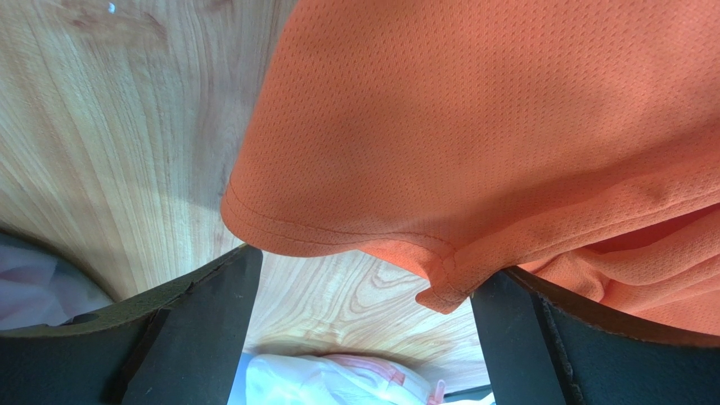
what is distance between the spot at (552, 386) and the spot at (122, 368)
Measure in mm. 87
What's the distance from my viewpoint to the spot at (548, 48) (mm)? 80
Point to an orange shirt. (473, 126)
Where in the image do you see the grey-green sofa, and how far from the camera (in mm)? not in the image
